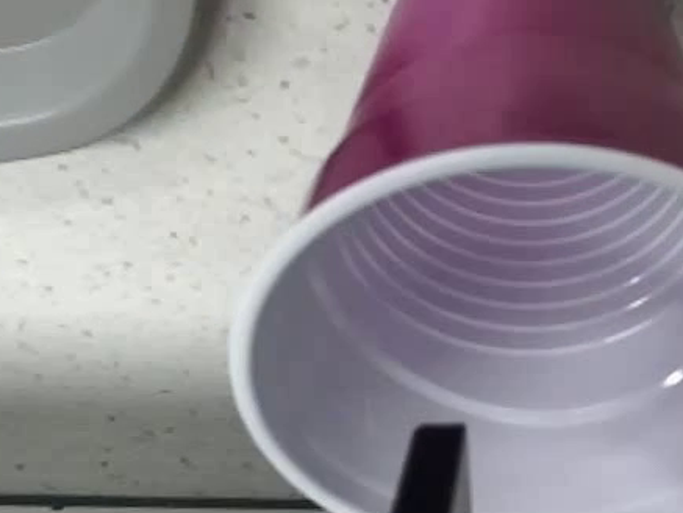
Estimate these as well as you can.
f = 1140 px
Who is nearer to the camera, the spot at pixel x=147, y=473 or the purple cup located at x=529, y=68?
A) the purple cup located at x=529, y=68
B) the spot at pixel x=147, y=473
A) the purple cup located at x=529, y=68
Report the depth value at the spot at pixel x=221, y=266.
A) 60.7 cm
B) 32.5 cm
B) 32.5 cm
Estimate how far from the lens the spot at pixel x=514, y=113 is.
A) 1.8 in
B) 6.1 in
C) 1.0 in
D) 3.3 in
B) 6.1 in
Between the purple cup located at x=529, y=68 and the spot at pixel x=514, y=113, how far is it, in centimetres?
1.6 cm
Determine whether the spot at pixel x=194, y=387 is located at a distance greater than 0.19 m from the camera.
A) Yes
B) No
A) Yes
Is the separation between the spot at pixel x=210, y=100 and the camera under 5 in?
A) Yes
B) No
B) No
